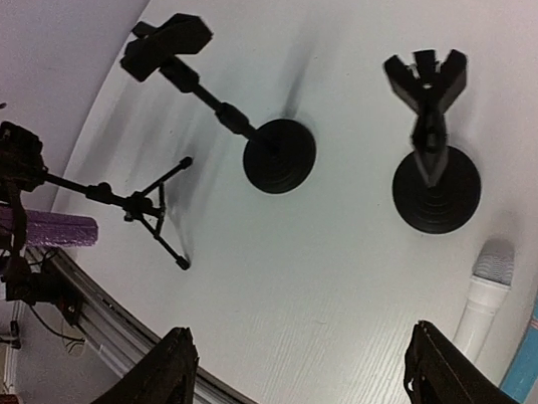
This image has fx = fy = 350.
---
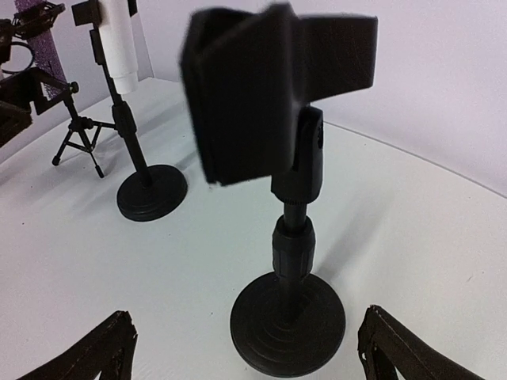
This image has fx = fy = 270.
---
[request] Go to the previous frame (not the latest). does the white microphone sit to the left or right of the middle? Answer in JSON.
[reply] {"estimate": "right"}
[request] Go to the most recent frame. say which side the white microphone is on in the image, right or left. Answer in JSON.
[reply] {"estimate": "left"}
